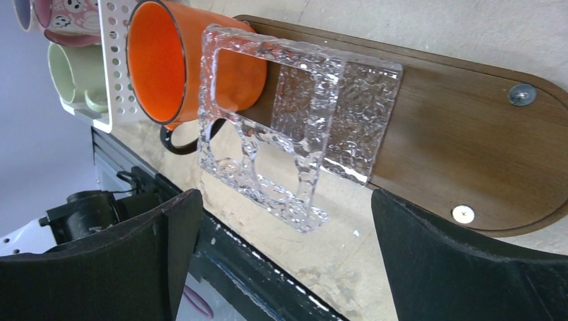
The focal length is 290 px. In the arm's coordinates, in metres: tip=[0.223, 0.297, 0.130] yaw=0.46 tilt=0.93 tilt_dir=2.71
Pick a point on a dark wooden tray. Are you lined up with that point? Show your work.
Dark wooden tray: pixel (474, 152)
Spot straight below the gripper: (300, 189)
Offset right in the image ~ 0.068 m
Offset up in the image ~ 0.018 m
Image right, in the arm's axes = (cos(yaw), sin(yaw)) = (cos(0.46), sin(0.46)) = (0.896, 0.444)
Image up, in the arm's axes = (-sin(yaw), cos(yaw)) = (-0.444, 0.896)
Move = offset right * image right + offset up * image up = 0.068 * (0.896, 0.444) + 0.018 * (-0.444, 0.896) = (0.053, 0.046) m
Goal = tip + move = (0.223, 0.297) + (0.053, 0.046) = (0.276, 0.343) m
Length of the move = sqrt(0.053**2 + 0.046**2) = 0.070 m
Lined up (within 0.02 m)? 0.070 >= 0.02, so no
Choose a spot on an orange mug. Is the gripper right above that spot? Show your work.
Orange mug: pixel (157, 55)
Spot straight below the gripper: (300, 189)
Offset right in the image ~ -0.167 m
Offset up in the image ~ 0.087 m
Image right, in the arm's axes = (cos(yaw), sin(yaw)) = (cos(0.46), sin(0.46)) = (0.896, 0.444)
Image up, in the arm's axes = (-sin(yaw), cos(yaw)) = (-0.444, 0.896)
Move = offset right * image right + offset up * image up = -0.167 * (0.896, 0.444) + 0.087 * (-0.444, 0.896) = (-0.188, 0.004) m
Goal = tip + move = (0.223, 0.297) + (-0.188, 0.004) = (0.035, 0.301) m
Length of the move = sqrt((-0.188)**2 + 0.004**2) = 0.188 m
Lined up (within 0.02 m)? 0.188 >= 0.02, so no
